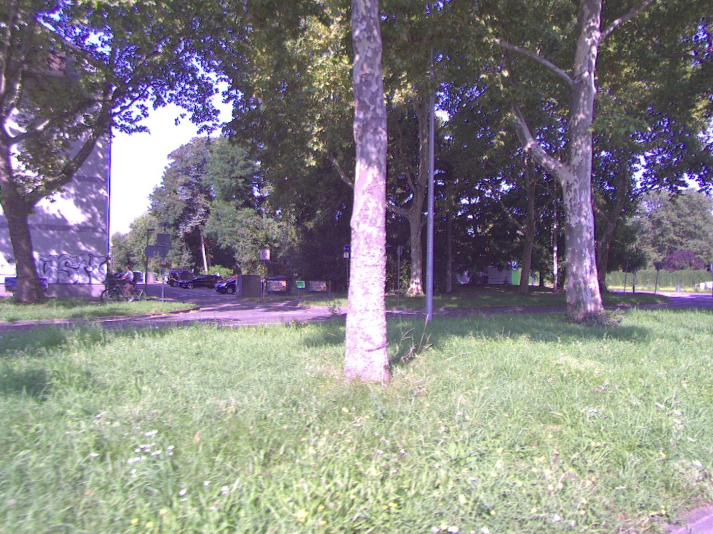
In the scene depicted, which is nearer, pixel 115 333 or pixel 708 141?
pixel 115 333

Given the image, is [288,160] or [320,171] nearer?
[288,160]

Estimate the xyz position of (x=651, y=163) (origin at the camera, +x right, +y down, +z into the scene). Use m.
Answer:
(24.31, -8.26, 43.40)

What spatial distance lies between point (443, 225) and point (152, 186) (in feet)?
148

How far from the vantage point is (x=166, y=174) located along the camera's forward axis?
6676cm

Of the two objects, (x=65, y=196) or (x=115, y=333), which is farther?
(x=65, y=196)

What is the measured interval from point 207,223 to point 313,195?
3162 centimetres

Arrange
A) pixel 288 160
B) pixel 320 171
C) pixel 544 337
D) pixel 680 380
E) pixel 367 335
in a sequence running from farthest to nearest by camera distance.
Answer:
pixel 320 171 → pixel 288 160 → pixel 544 337 → pixel 680 380 → pixel 367 335

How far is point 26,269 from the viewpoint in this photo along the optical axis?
1766 centimetres

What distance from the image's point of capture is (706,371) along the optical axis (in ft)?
19.1

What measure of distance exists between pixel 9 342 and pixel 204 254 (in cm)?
6184

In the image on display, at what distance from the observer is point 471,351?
7056mm

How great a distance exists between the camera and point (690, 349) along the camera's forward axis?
7284 mm

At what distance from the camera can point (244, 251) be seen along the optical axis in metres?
45.7

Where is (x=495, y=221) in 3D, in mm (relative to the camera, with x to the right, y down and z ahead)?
(13406, -4268, 50067)

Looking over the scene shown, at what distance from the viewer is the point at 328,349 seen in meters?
6.99

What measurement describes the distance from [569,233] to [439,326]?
5.43m

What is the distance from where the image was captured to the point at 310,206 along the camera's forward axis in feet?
131

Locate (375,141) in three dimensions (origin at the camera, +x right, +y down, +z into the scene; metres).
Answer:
(0.18, -1.20, 5.00)

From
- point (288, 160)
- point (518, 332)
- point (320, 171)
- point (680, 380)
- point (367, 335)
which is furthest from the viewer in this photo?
point (320, 171)

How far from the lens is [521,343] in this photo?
758cm

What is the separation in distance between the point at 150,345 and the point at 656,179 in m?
41.1

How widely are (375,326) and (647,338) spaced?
5.41 meters
